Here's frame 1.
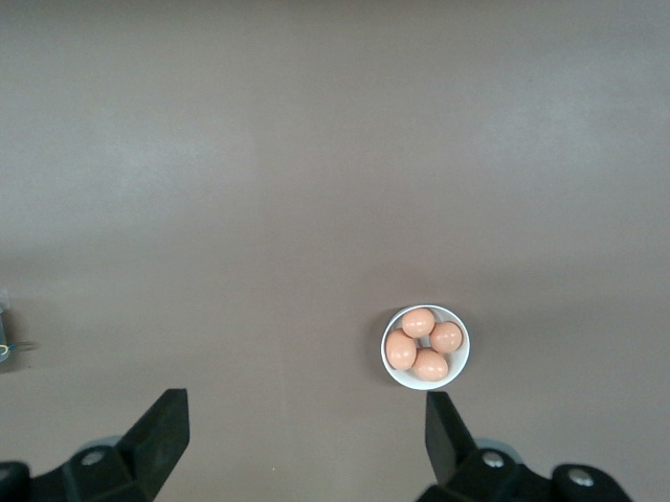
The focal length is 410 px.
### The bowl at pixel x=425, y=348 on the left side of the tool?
No.

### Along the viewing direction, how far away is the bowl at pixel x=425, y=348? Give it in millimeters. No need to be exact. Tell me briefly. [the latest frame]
Its depth is about 549 mm.

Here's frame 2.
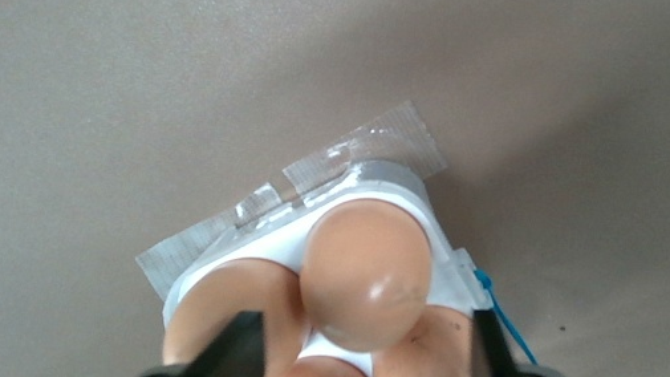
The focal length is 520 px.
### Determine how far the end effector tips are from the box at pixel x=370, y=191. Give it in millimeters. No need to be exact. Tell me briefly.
45 mm, roughly.

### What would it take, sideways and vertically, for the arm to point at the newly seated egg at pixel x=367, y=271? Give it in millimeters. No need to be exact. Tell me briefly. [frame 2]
I'd say 1 mm right and 24 mm up.

